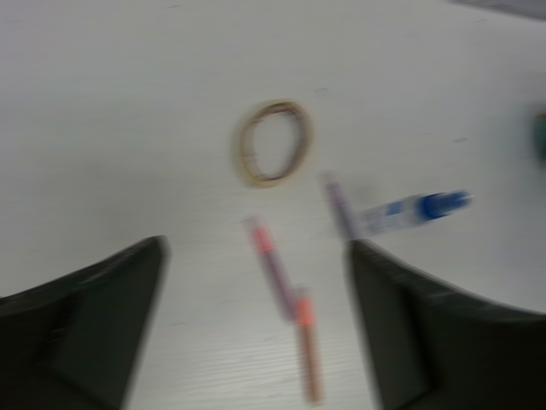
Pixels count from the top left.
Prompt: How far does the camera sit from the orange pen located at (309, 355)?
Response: About 34.5 cm.

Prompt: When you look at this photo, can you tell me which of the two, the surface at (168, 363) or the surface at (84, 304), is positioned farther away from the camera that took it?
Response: That's the surface at (168, 363).

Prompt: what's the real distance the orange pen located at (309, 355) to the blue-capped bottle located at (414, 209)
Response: Roughly 18.1 cm.

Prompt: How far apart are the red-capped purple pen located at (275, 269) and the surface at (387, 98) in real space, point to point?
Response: Around 26.9 cm, point to point.

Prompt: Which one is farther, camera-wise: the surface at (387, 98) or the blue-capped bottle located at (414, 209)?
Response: The surface at (387, 98) sits farther back.

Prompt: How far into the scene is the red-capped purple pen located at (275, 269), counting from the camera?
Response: That's 34.9 cm.

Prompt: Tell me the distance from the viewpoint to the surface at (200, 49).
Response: Estimated at 38.3 cm.

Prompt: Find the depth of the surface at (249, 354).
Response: That's 33.7 cm.

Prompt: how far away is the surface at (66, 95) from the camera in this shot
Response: About 33.8 cm from the camera.

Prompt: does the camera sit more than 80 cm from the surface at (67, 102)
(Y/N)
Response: N.

